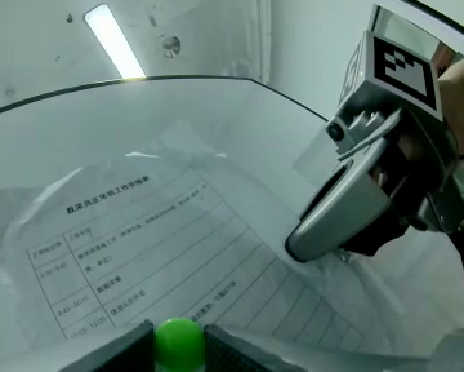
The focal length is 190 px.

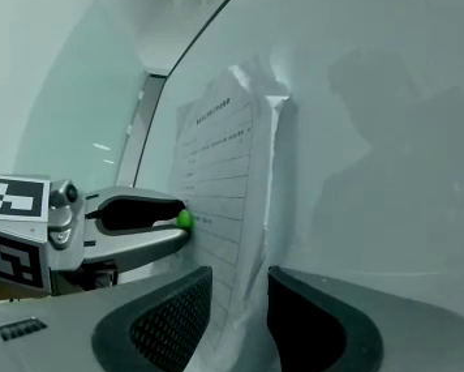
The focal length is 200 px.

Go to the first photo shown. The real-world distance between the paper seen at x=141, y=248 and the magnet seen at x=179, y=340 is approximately 2.4 inches.
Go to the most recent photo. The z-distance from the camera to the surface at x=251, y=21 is 7.6 inches.
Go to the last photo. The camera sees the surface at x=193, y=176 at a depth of 8.4 inches.
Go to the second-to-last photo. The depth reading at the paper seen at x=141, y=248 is 4.4 inches.
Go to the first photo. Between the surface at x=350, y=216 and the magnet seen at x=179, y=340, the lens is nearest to the magnet seen at x=179, y=340.
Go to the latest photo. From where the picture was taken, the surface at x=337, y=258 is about 3.8 inches away.
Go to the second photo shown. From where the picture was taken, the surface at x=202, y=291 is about 3.8 inches away.
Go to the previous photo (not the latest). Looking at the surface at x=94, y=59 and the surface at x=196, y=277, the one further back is the surface at x=94, y=59.
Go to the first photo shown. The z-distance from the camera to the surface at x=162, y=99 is 12.5 inches.
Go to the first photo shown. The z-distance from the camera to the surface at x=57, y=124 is 7.4 inches.
